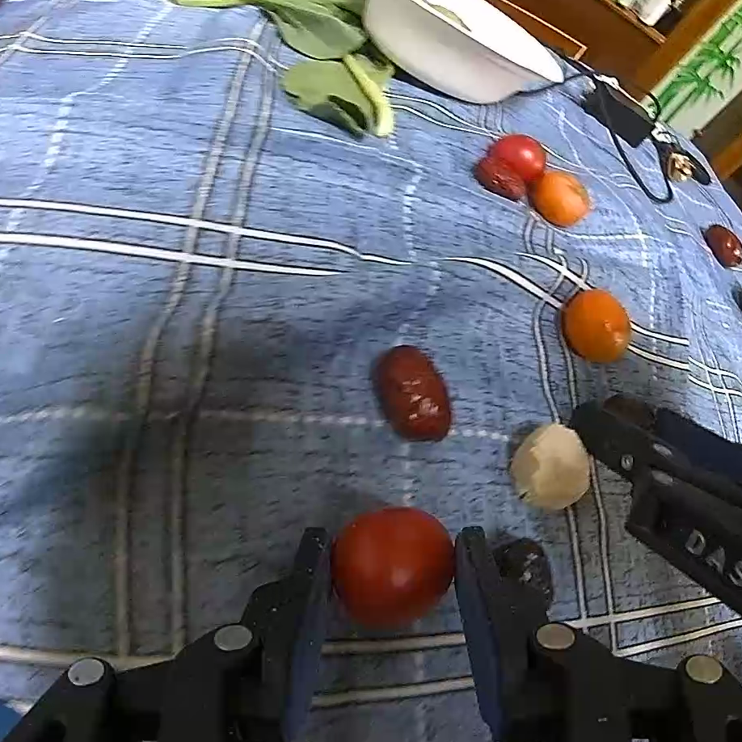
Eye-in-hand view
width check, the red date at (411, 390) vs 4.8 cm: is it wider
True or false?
false
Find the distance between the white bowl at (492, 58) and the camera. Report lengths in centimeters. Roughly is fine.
22 cm
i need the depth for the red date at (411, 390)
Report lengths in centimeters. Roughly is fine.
15 cm
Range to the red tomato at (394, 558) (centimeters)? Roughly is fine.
11 cm
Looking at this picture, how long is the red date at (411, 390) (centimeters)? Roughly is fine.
3 cm
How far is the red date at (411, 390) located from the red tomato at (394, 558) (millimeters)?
58 mm
